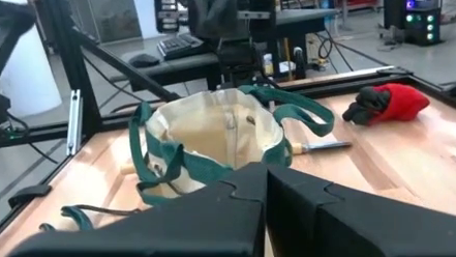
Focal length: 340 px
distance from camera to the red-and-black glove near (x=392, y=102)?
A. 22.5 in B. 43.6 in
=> A.
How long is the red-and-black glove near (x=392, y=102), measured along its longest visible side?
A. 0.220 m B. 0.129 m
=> B.
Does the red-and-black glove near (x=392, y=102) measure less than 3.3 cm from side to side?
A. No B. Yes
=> A.
